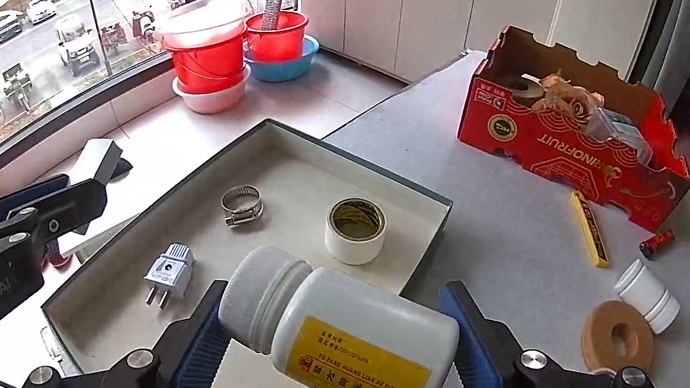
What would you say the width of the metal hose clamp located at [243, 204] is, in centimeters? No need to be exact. 4 centimeters
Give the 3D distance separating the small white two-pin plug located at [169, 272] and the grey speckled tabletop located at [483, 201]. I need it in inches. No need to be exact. 12 inches
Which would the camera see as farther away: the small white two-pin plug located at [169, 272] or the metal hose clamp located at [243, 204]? The metal hose clamp
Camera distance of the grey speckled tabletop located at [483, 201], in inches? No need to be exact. 14 inches
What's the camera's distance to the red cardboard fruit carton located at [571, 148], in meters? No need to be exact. 0.33 meters
